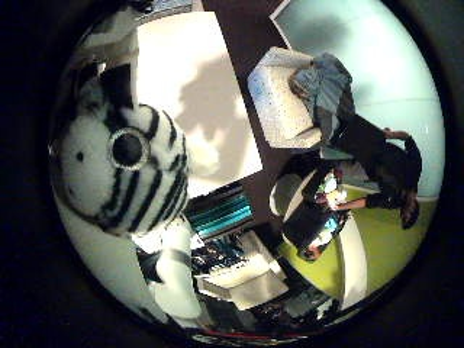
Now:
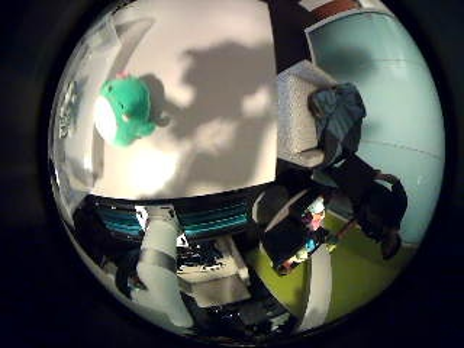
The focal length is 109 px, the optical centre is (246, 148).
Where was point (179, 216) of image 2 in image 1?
[189, 219]
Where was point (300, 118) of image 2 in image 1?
[287, 103]
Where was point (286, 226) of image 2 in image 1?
[302, 211]
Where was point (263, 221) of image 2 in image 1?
[283, 212]
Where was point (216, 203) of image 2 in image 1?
[218, 201]
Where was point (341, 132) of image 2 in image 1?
[332, 104]
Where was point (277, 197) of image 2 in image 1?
[291, 186]
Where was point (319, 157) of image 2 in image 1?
[316, 135]
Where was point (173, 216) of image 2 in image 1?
[184, 220]
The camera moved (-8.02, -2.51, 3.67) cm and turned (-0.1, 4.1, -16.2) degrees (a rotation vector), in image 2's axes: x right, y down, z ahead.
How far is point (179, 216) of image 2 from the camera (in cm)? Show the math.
Match in image 1: (189, 219)
Lens distortion: too large to triangulate
Depth ≈ 26.3 cm
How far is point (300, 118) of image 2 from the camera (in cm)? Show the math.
Match in image 1: (287, 103)
Lens distortion: too large to triangulate
Depth ≈ 80.5 cm
